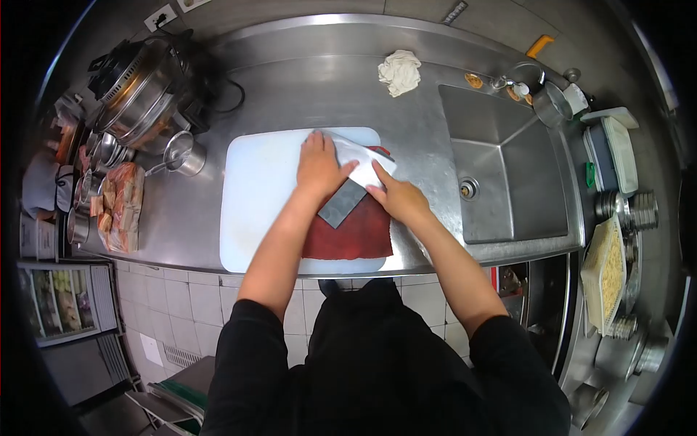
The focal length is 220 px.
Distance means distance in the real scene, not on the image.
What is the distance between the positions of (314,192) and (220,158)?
377 millimetres

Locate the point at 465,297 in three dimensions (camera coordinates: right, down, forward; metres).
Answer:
(0.179, 0.127, 0.321)

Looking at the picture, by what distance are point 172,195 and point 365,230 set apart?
614 mm

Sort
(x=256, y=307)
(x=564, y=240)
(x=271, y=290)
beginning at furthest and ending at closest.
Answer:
(x=564, y=240) > (x=271, y=290) > (x=256, y=307)

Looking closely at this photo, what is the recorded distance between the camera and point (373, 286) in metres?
0.818

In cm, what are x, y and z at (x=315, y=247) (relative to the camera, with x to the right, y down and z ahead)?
(-9.0, 5.7, 47.8)

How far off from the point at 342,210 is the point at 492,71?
2.696 ft

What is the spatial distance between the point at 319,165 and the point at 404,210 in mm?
185

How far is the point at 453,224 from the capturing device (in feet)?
1.773

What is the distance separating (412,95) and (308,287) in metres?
1.225

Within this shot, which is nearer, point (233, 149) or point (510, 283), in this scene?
point (233, 149)

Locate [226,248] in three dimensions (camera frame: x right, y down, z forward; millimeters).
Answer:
(-317, 68, 470)

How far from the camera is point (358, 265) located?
19.16 inches

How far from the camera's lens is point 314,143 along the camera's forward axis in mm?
465

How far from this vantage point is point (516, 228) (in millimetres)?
923

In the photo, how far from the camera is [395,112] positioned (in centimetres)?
58.8

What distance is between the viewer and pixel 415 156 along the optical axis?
0.564m

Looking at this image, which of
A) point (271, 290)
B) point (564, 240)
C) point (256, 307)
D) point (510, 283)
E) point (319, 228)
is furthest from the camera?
point (510, 283)

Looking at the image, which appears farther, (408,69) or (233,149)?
(408,69)

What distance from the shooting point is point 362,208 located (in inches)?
19.58

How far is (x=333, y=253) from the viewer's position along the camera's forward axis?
47.9cm

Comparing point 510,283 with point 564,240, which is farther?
point 510,283

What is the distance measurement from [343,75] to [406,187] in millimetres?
454
